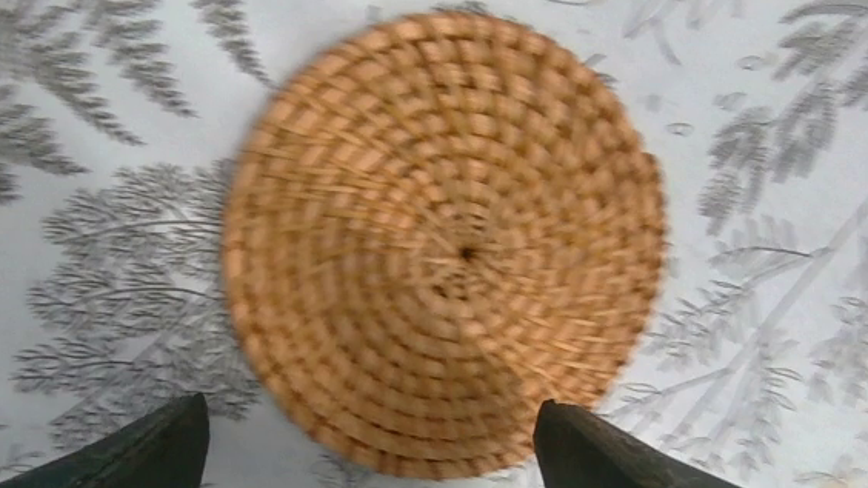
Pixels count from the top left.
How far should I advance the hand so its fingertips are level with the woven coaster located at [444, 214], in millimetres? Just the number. 40
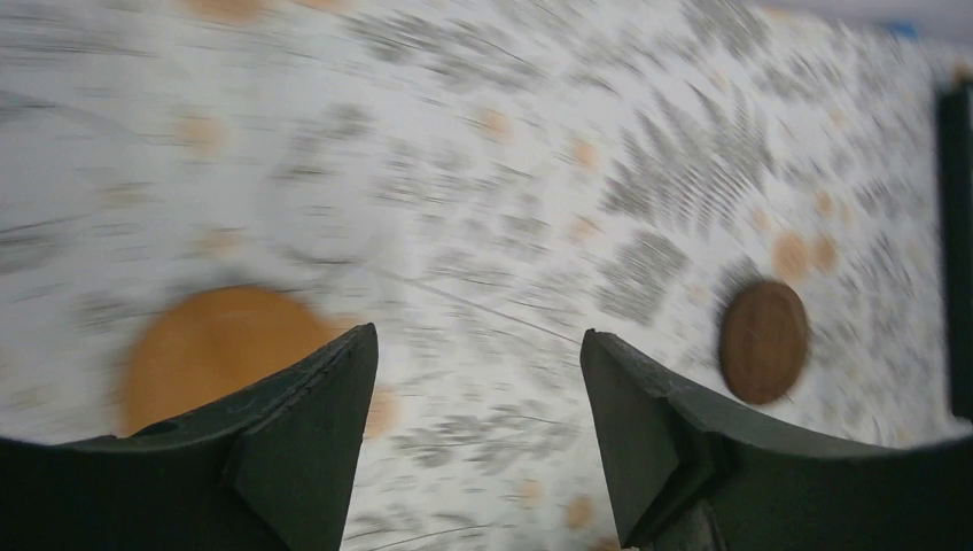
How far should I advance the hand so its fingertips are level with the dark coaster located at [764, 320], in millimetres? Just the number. 119
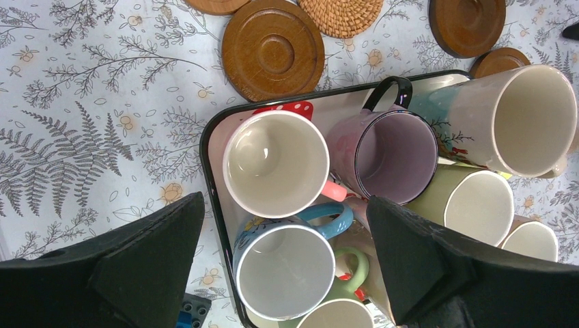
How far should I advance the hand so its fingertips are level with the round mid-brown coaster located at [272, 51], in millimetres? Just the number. 210
